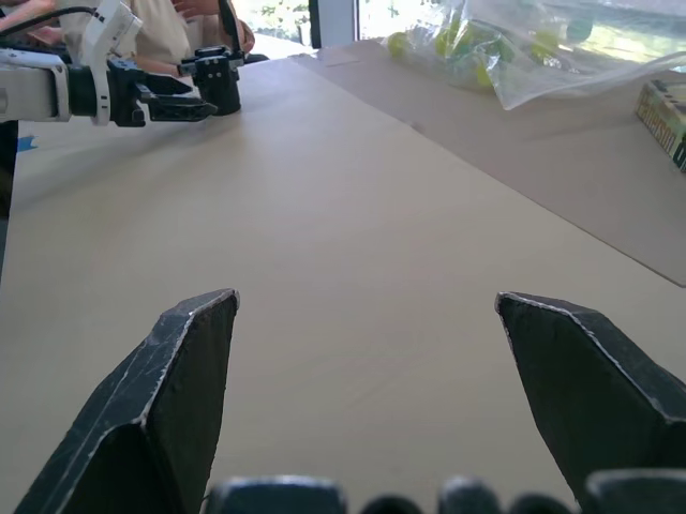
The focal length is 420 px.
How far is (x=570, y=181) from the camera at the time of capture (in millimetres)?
358

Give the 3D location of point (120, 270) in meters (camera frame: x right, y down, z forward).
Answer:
(-0.162, 0.011, 0.303)

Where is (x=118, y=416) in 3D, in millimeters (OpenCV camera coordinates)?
(-31, 22, 58)

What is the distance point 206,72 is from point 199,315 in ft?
1.59

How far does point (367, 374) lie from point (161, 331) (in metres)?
0.17

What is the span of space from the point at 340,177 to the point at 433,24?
0.37m

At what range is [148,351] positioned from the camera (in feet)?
0.22

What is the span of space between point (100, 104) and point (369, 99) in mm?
304

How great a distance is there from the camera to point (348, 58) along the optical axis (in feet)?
2.23

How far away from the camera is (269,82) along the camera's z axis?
60.8cm

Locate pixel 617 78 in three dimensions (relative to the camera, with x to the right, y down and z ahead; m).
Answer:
(0.274, -0.177, 0.417)

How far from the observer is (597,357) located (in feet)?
0.23

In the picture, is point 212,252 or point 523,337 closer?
point 523,337

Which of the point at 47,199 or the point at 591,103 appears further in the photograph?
the point at 591,103

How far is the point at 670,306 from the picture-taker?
243 mm

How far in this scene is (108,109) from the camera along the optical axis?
42.1 centimetres

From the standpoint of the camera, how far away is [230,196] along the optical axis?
371 millimetres

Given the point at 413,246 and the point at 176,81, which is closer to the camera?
the point at 413,246

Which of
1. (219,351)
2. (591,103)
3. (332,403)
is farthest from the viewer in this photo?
(591,103)

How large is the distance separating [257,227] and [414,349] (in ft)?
0.53

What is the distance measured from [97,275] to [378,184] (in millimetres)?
233

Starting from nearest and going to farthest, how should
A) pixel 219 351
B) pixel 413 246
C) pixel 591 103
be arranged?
pixel 219 351 < pixel 413 246 < pixel 591 103

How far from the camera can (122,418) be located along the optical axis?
57 millimetres
